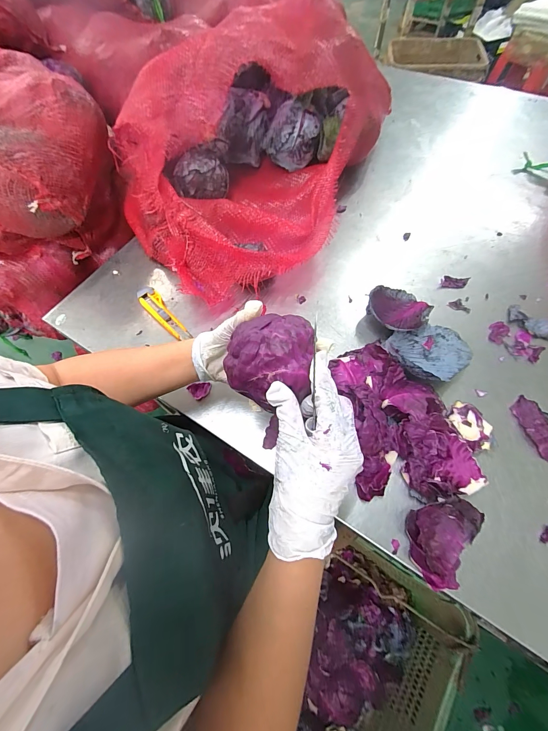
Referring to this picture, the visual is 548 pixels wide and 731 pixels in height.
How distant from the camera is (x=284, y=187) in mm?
717

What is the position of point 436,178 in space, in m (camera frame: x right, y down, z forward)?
(0.390, -0.453, 0.718)

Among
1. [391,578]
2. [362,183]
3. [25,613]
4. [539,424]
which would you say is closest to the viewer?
[25,613]

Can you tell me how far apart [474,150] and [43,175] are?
3.170ft

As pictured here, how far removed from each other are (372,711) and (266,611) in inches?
38.96

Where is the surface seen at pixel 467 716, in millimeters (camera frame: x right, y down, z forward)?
(536, 972, 890)

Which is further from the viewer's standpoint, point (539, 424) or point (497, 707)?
point (497, 707)

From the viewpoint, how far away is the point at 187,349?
0.402m

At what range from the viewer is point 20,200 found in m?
0.485

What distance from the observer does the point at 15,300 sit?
68.8cm

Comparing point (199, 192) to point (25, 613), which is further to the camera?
point (199, 192)

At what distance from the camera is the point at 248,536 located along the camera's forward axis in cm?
41.7

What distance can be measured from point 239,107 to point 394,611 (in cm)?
142.0

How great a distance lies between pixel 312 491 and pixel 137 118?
0.701 metres

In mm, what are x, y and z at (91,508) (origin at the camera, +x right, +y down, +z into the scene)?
(-129, 100, 214)

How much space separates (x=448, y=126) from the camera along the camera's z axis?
79.5 centimetres

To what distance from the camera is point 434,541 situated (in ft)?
1.326

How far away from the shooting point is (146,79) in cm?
55.2

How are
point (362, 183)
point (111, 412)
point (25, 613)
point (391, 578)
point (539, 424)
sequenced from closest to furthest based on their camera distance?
point (25, 613) → point (111, 412) → point (539, 424) → point (362, 183) → point (391, 578)

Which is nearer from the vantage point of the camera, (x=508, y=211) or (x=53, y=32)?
(x=508, y=211)

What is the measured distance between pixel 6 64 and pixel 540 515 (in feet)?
3.856

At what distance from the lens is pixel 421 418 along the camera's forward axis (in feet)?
1.362

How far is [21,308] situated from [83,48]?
2.519 feet
